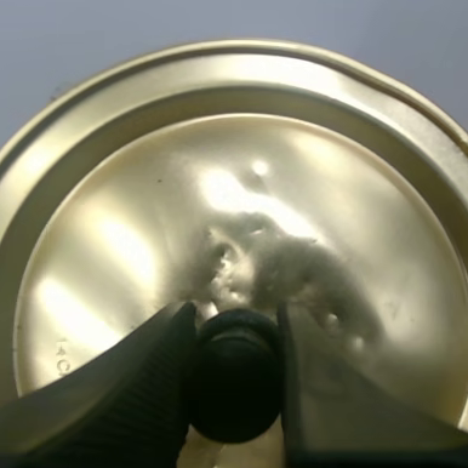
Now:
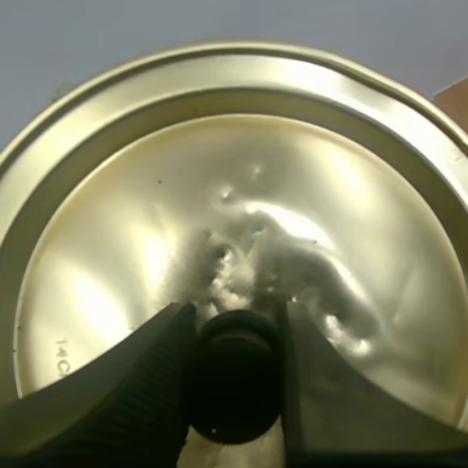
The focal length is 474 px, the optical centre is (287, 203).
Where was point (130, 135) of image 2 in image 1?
moved
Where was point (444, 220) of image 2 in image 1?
moved
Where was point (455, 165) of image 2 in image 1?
moved
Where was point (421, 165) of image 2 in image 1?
moved
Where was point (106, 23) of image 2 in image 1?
hidden
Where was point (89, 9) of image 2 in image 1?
hidden
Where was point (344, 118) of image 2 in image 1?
moved
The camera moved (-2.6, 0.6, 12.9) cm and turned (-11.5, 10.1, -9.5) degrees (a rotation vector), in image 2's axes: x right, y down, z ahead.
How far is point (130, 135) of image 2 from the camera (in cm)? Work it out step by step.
Match in image 1: it moved, so can't triangulate
Depth ≈ 14.5 cm
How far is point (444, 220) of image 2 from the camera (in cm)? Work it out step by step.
Match in image 1: it moved, so can't triangulate
Depth ≈ 14.6 cm
